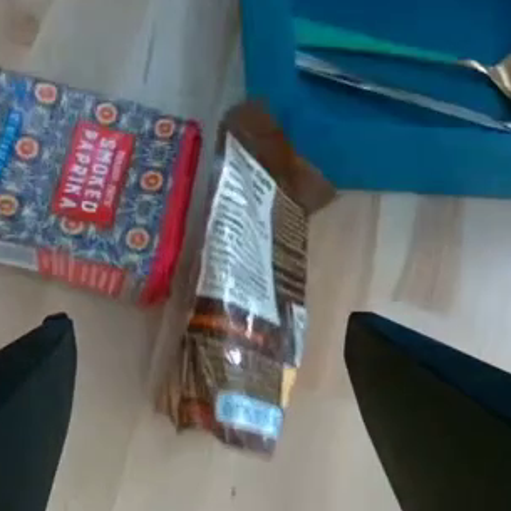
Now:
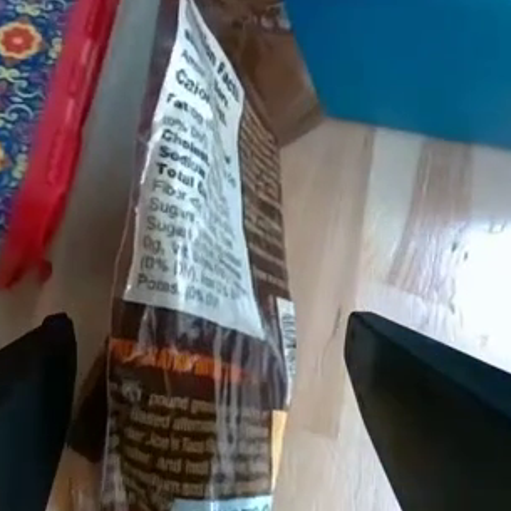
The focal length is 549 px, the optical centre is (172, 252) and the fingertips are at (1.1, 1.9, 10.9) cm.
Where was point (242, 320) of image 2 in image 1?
[264, 312]
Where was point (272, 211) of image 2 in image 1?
[297, 255]
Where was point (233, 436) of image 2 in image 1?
[256, 368]
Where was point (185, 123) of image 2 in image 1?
[229, 207]
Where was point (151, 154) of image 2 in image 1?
[210, 224]
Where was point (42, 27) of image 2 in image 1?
[163, 173]
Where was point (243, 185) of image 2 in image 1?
[274, 238]
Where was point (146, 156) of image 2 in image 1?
[207, 225]
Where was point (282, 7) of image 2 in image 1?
[290, 143]
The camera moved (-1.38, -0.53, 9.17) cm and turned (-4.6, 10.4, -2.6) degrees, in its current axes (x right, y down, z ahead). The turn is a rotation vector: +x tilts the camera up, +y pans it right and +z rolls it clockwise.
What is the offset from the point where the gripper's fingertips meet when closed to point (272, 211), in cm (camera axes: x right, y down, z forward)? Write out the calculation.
Same point in image 1: (297, 255)
Lens distortion: small
Without the rotation = (297, 255) rotated by (4.6, -10.4, 2.6) degrees = (196, 215)
Disparity in x = 196 − 272 = -76 px
Pixels from centre = 196 − 172 = 24 px
Depth = (focal length × move right − pixels from centre × move ahead) / disparity = (549 × (-1.38) − 24 × 9.17) / (-76) = (-757.62 − 220.08) / (-76) = -977.7 / (-76) = 12.9 cm
Right of the camera = (x − centre x) × depth / focal length = (272 − 172) × 12.9 / 549 = 2.3 cm
Down from the camera = (y − centre y) × depth / focal length = (211 − 252) × 12.9 / 549 = -1.0 cm
Offset = (right, down, depth) − fingertips = (2.3, -1.0, 12.9) − (1.1, 1.9, 10.9) = (1.2, -2.9, 2.0) cm
Is that point where the fingertips would close? no
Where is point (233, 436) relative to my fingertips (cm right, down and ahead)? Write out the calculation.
Same point in image 1: (256, 368)
Lens distortion: small
Without the rotation = (256, 368) rotated by (4.6, -10.4, 2.6) degrees = (151, 323)
Disparity in y = 323 − 436 = -113 px
Pixels from centre = 323 − 252 = 71 px
Depth = (focal length × move down − pixels from centre × move ahead) / disparity = (549 × (-0.53) − 71 × 9.17) / (-113) = (-290.97 − 651.07) / (-113) = -942.04 / (-113) = 8.3 cm
Right of the camera = (x − centre x) × depth / focal length = (233 − 172) × 8.3 / 549 = 0.9 cm
Down from the camera = (y − centre y) × depth / focal length = (436 − 252) × 8.3 / 549 = 2.8 cm
Offset = (right, down, depth) − fingertips = (0.9, 2.8, 8.3) − (1.1, 1.9, 10.9) = (-0.2, 0.9, -2.6) cm
Is that point where the fingertips would close? maybe
